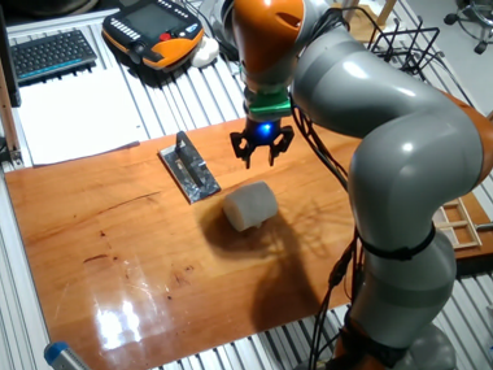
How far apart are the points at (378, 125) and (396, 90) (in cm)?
5.7
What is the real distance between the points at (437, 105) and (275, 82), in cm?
35.1
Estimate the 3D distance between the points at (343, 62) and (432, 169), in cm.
22.5
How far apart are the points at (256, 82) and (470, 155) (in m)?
0.450
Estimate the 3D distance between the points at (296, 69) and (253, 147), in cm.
35.3
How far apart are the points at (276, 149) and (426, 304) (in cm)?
53.0
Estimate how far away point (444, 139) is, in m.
0.759
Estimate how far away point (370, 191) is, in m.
0.776
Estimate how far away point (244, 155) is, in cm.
130.0
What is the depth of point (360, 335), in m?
0.937
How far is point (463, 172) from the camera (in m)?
0.765
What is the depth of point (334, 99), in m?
0.875
